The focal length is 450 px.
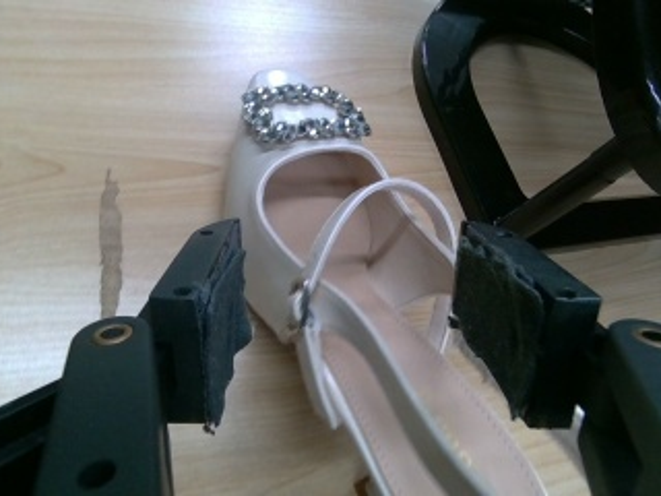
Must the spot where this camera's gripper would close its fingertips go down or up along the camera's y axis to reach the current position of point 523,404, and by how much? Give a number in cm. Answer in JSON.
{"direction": "down", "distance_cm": 2.6}

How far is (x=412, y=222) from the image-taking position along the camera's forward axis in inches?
7.56

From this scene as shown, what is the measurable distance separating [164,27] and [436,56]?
17.9cm

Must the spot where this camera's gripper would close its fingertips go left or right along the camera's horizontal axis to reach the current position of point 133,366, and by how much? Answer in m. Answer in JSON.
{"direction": "left", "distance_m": 0.031}

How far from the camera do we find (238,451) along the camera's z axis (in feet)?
0.57

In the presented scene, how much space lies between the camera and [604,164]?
202mm

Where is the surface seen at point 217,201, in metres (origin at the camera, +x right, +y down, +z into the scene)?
(-0.055, -0.023, 0.218)

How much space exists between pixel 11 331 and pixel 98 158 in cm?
8.6

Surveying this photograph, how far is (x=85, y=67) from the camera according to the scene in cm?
22.3

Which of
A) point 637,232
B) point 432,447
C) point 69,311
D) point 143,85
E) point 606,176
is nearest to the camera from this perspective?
point 432,447

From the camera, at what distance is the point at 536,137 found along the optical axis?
0.33 m

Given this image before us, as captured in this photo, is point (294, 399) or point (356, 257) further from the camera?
point (356, 257)

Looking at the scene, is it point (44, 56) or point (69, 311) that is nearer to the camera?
point (69, 311)

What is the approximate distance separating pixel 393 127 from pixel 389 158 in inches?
1.01

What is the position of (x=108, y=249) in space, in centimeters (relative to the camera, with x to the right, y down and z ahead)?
(-9.6, 0.0, 18.9)

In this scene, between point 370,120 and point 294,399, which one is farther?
point 370,120

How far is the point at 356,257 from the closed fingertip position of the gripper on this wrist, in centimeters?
10.6

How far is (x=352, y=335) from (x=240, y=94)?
0.18 meters

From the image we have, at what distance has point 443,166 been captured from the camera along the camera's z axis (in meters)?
0.28

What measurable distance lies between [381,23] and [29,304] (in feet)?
0.94

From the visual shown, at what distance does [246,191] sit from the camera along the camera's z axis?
0.19m

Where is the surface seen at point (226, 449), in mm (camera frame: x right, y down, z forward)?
(-41, 79, 172)

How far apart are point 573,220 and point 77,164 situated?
11.14 inches

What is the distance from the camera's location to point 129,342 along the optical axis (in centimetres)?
6.6

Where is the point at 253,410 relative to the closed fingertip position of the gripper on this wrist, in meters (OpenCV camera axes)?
(-0.035, 0.064, 0.070)

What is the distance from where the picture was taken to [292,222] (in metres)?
0.21

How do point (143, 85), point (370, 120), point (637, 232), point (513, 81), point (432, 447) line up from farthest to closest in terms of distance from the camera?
point (513, 81)
point (637, 232)
point (370, 120)
point (143, 85)
point (432, 447)
